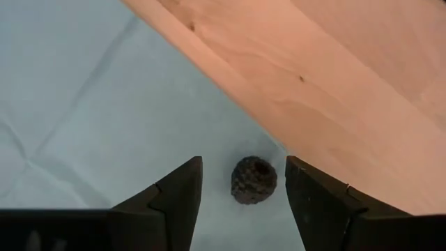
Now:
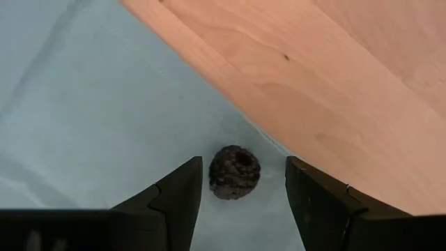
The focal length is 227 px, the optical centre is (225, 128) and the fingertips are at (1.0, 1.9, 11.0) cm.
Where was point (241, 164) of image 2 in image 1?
[260, 173]
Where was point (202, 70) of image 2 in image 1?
[226, 89]
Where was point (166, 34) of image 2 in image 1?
[196, 58]
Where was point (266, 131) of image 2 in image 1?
[283, 144]
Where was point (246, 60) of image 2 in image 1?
[265, 81]
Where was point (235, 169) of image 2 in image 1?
[254, 177]
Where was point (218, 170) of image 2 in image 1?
[239, 177]
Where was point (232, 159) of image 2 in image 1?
[251, 168]
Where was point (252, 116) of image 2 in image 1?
[270, 130]
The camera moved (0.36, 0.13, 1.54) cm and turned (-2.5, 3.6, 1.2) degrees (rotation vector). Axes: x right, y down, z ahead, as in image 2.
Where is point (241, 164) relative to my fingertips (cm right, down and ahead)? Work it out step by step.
Same point in image 1: (260, 173)
Lens distortion: small
With the camera's turn undone = (260, 173) rotated by (2.5, -3.6, -1.2) degrees = (246, 162)
Parallax in x = 246 − 241 = 5 px, too small to triangulate
Depth by eye ≈ 10.5 cm
Right of the camera = (x − centre x) × depth ÷ focal length = (241 − 225) × 10.5 ÷ 227 = 0.7 cm
Down from the camera = (y − centre y) × depth ÷ focal length = (164 − 128) × 10.5 ÷ 227 = 1.7 cm
From the fingertips = (right, down, depth) − fingertips = (0.7, 1.7, 10.5) − (1.0, 1.9, 11.0) = (-0.3, -0.2, -0.5) cm
Would closing now pinch that exact spot? yes
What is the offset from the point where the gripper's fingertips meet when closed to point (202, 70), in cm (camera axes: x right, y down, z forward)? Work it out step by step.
Same point in image 1: (226, 89)
Lens distortion: small
With the camera's turn undone = (226, 89) rotated by (2.5, -3.6, -1.2) degrees = (211, 79)
Parallax in x = 211 − 202 = 9 px, too small to triangulate
Depth by eye ≈ 11.2 cm
Right of the camera = (x − centre x) × depth ÷ focal length = (202 − 225) × 11.2 ÷ 227 = -1.1 cm
Down from the camera = (y − centre y) × depth ÷ focal length = (70 − 128) × 11.2 ÷ 227 = -2.9 cm
From the fingertips = (right, down, depth) − fingertips = (-1.1, -2.9, 11.2) − (1.0, 1.9, 11.0) = (-2.1, -4.8, 0.2) cm
Would closing now pinch that exact spot? no
